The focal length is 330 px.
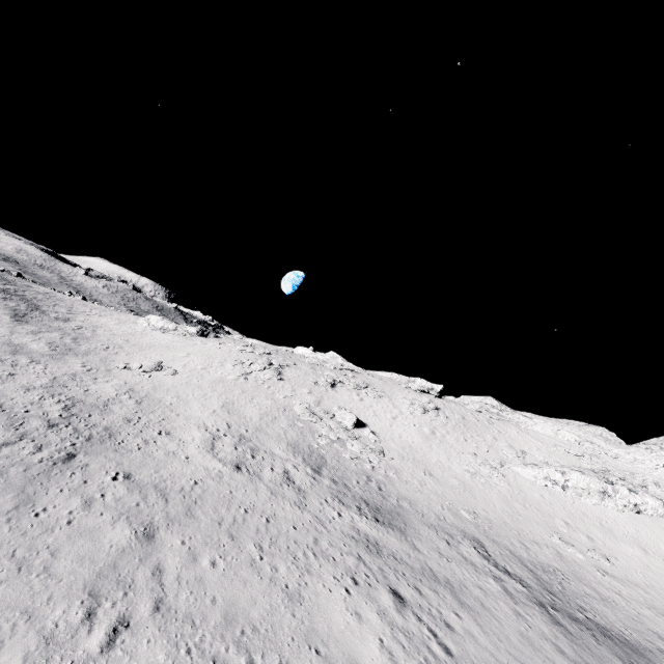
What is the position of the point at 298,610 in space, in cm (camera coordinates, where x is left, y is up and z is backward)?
(116, -957, -1141)

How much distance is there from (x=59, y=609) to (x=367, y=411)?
31539 millimetres

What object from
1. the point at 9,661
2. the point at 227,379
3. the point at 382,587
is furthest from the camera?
the point at 227,379

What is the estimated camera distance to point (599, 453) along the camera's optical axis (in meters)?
41.6

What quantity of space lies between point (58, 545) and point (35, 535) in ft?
2.81

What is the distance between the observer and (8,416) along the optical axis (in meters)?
17.7

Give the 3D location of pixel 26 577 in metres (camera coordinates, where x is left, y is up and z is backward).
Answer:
(8.83, -7.09, -9.59)

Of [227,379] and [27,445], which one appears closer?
[27,445]

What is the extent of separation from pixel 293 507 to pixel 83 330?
39106 millimetres

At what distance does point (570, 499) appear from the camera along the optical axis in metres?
30.7

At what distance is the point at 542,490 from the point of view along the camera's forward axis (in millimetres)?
31484

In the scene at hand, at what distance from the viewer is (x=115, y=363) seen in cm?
3419

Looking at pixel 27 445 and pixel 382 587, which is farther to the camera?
pixel 27 445

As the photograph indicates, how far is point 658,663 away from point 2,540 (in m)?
27.0

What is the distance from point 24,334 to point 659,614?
54495 millimetres

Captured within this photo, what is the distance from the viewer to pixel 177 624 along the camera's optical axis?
969 cm

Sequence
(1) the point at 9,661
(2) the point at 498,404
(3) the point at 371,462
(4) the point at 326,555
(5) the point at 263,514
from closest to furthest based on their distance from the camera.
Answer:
1. (1) the point at 9,661
2. (4) the point at 326,555
3. (5) the point at 263,514
4. (3) the point at 371,462
5. (2) the point at 498,404

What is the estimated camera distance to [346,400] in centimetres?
3938

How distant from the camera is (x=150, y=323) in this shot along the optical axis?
5447 cm

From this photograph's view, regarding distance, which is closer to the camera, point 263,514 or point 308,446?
point 263,514

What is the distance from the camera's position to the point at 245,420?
29.2 meters

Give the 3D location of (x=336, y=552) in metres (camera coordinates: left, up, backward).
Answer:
(-0.21, -10.14, -15.27)

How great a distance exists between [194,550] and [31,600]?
4768 millimetres
